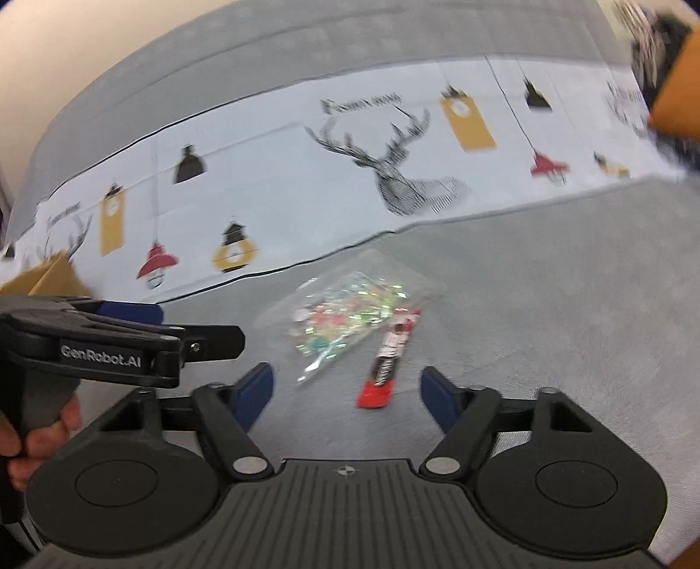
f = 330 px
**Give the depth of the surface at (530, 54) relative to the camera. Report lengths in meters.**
0.424

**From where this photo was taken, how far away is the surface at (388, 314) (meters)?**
0.290

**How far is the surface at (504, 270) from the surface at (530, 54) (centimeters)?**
49.9

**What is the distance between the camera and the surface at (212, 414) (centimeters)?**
7.6

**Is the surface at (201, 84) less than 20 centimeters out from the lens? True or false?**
False

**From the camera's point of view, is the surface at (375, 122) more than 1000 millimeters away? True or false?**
False

